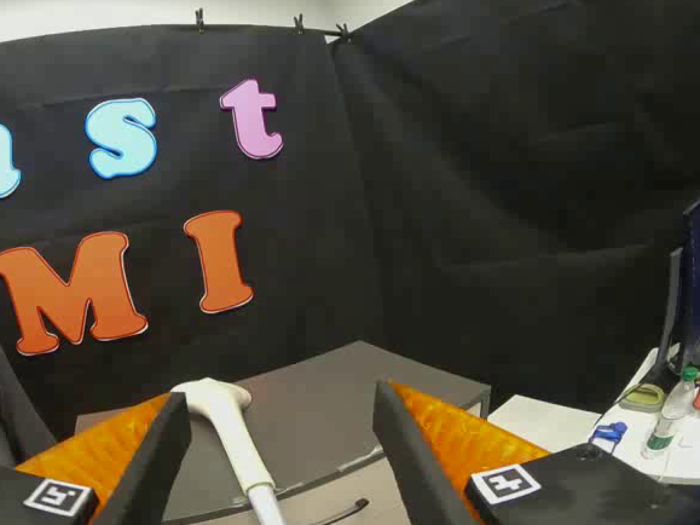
Estimate depth: the grey cabinet at column 316, row 497.
Approx. 359 mm.
does the spot at column 330, row 93 sit further than 1800 mm away from the lens
No.
From this vantage point, how far off is the spot at column 441, row 146?
Approx. 1203 mm.
Identify whichever of the spot at column 156, row 348 and the spot at column 345, row 128 lies farther from the camera.
The spot at column 345, row 128.
The spot at column 472, row 275 closer than the spot at column 544, row 220?
No.
Quick one: depth of the spot at column 288, row 70?
Approx. 1291 mm.
Based on this photo, what's the distance between the spot at column 472, row 275 and the grey cabinet at column 316, row 497?
Approx. 949 mm.
